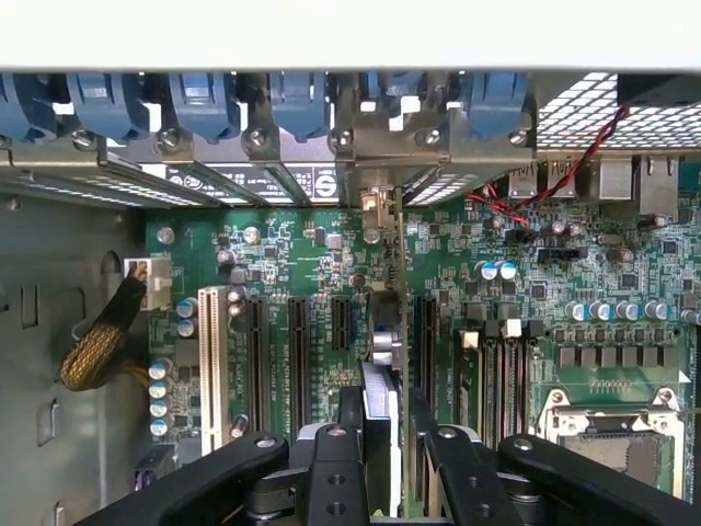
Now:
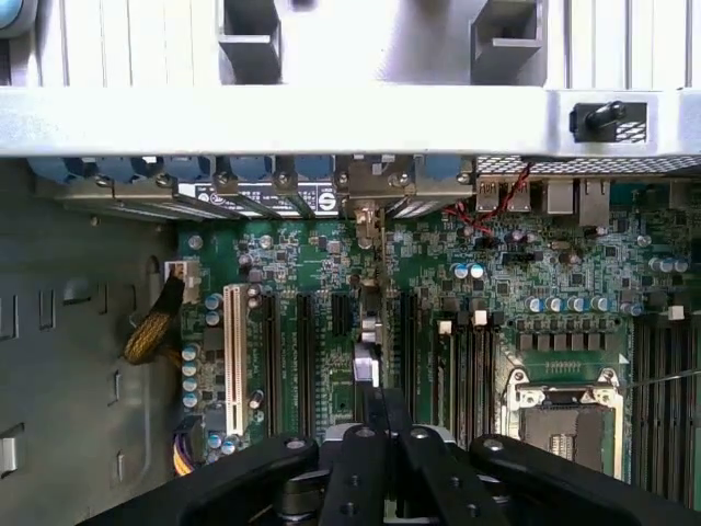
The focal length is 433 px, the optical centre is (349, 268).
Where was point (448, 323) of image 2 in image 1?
[474, 335]
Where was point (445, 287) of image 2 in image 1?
[468, 290]
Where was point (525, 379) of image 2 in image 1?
[565, 402]
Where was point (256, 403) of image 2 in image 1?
[239, 431]
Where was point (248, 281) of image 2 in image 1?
[229, 282]
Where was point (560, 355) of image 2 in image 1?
[607, 373]
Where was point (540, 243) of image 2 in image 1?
[584, 237]
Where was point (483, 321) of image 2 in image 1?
[517, 332]
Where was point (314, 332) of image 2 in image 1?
[310, 344]
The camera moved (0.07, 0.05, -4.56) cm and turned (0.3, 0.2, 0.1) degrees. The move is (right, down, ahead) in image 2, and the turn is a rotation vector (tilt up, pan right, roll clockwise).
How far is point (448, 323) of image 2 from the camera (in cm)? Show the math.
Match in image 1: (474, 335)
Lens distortion: small
Without the rotation = (474, 335) rotated by (-0.3, -0.2, -0.1) degrees = (473, 337)
Disparity in x = 473 - 448 = 25 px
Pixels from centre = 473 - 349 = 124 px
Depth = (focal length · move right - pixels from centre · move ahead) / disparity = (433 · 0.07 - 124 · (-4.56)) / 25 = (30.31 - (-565.44)) / 25 = 595.75 / 25 = 23.8 cm
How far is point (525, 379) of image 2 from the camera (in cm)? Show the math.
Match in image 1: (565, 402)
Lens distortion: small
Without the rotation = (565, 402) rotated by (-0.3, -0.2, -0.1) degrees = (564, 404)
Disparity in x = 564 - 525 = 39 px
Pixels from centre = 564 - 349 = 215 px
Depth = (focal length · move right - pixels from centre · move ahead) / disparity = (433 · 0.07 - 215 · (-4.56)) / 39 = (30.31 - (-980.4)) / 39 = 1010.71 / 39 = 25.9 cm
